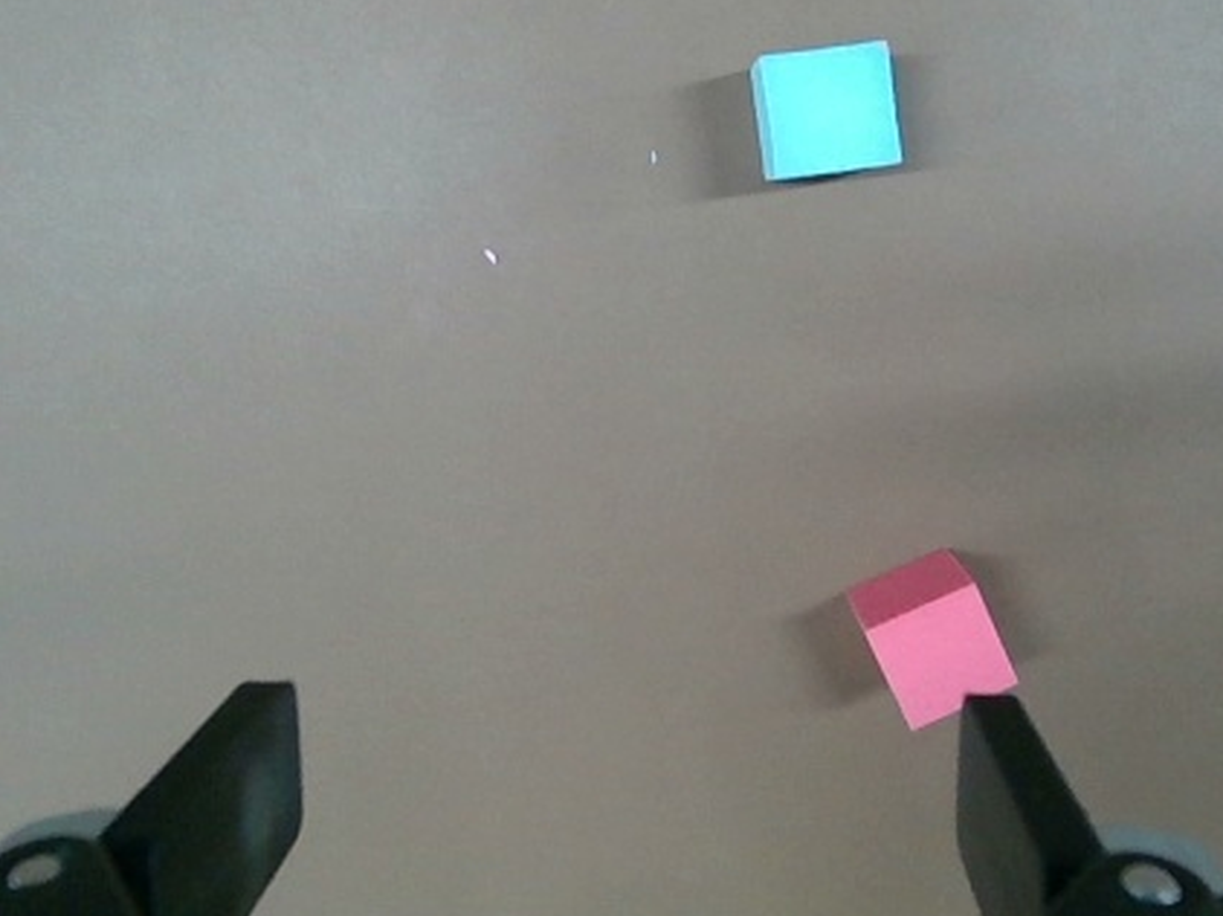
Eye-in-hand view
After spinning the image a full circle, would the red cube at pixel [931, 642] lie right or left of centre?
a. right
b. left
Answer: a.
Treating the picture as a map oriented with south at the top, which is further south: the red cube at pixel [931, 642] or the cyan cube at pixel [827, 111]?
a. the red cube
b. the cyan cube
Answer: b.
